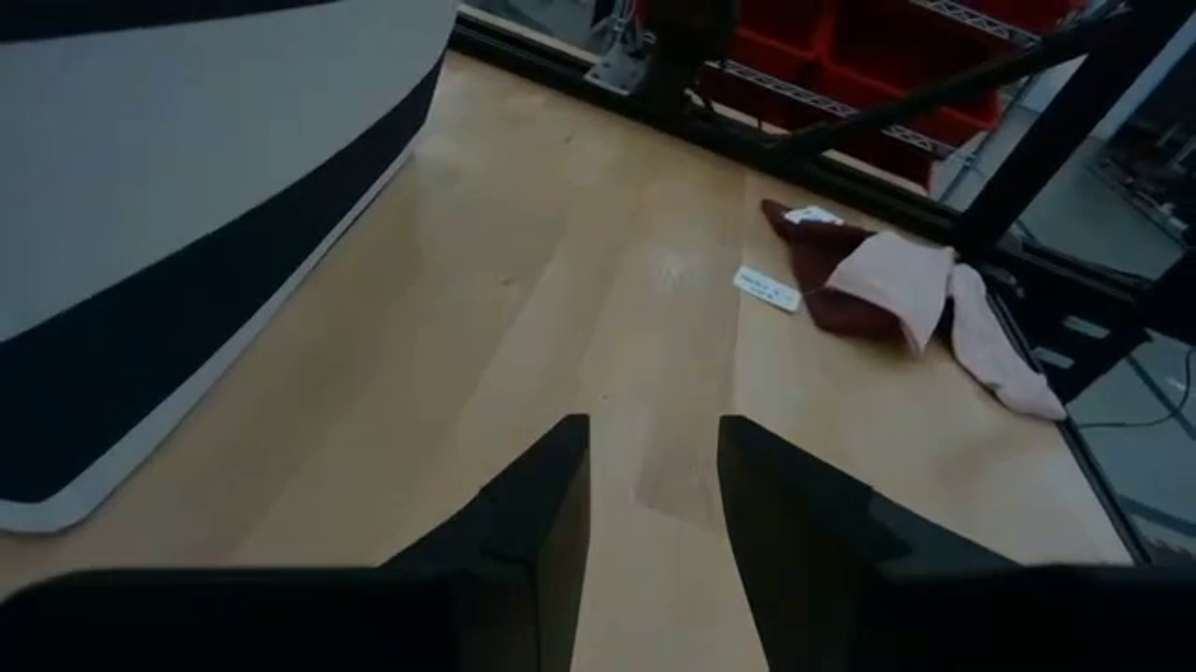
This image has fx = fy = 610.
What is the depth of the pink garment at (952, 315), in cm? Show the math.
Physical size ≈ 17.8 cm
Endpoints: (860, 245), (1053, 392)
Size in the image = √((1053 - 860)² + (392 - 245)²) = 243 px
Depth = focal length · physical size / size in the image = 610 · 17.8 / 243 = 44.7 cm
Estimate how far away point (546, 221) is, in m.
0.421
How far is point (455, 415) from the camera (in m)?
0.269
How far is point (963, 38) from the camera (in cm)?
171.0
